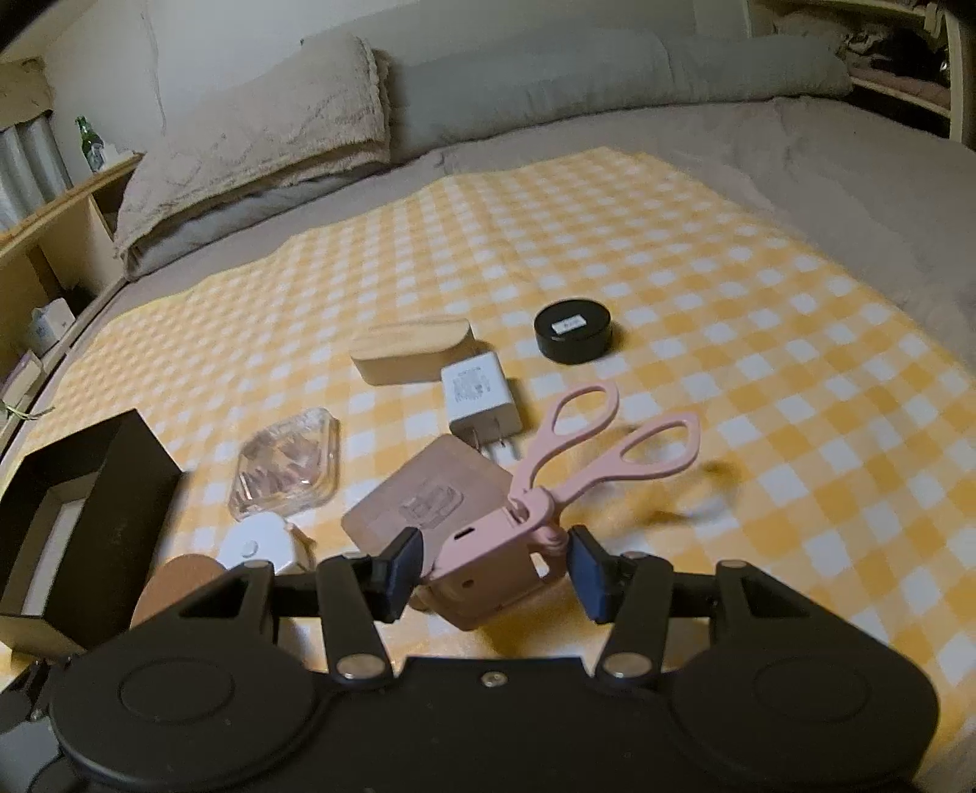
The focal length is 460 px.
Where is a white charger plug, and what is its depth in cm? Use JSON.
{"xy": [482, 414], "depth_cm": 23.1}
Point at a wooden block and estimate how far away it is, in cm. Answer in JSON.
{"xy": [412, 351], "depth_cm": 28.0}
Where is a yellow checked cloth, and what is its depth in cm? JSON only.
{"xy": [831, 474], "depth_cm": 17.2}
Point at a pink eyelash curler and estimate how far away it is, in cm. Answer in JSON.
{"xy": [482, 571], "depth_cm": 12.8}
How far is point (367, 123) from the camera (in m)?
0.721
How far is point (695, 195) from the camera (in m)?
0.423
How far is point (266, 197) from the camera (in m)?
0.798
